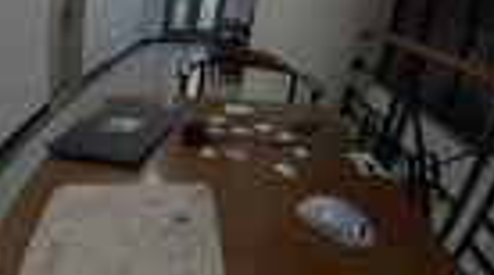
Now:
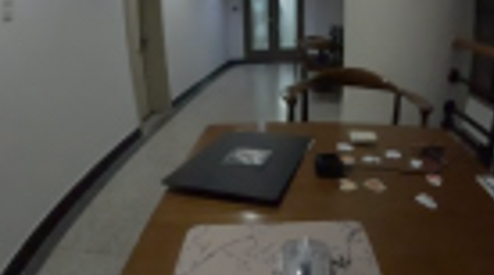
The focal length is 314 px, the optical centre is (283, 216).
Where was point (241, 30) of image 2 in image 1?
[162, 9]
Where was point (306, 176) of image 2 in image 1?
[171, 143]
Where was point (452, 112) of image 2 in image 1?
[351, 98]
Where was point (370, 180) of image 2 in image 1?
[232, 148]
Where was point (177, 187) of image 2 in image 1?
[56, 152]
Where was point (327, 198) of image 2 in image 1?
[185, 163]
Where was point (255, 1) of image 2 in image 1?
out of view
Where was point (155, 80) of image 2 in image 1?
[70, 54]
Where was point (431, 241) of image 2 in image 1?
[279, 204]
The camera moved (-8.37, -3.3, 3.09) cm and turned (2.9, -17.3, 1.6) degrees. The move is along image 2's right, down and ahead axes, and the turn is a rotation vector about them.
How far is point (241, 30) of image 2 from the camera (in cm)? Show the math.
In image 1: (162, 9)
Lens distortion: too large to triangulate
Estimated depth ≈ 620.8 cm
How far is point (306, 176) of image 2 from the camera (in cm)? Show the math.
In image 1: (171, 143)
Lens distortion: too large to triangulate
Estimated depth ≈ 60.3 cm
